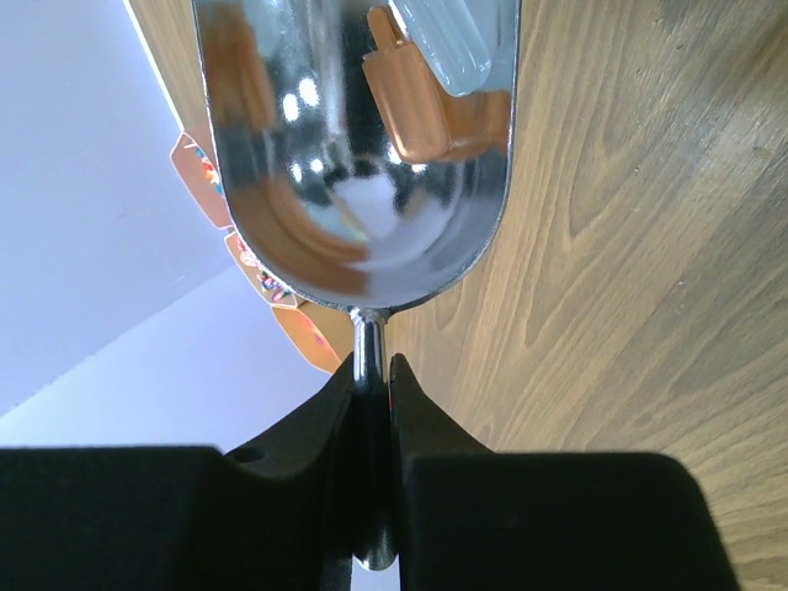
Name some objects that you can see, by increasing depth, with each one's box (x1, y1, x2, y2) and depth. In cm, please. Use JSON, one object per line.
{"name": "light blue plastic popsicle", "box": [392, 0, 497, 96], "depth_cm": 9.6}
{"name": "brown plastic popsicle", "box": [363, 7, 451, 164], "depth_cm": 9.7}
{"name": "orange box", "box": [272, 302, 353, 373], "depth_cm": 49.9}
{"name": "orange box", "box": [170, 132, 233, 229], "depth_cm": 58.8}
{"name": "orange box", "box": [225, 231, 304, 308], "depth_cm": 60.5}

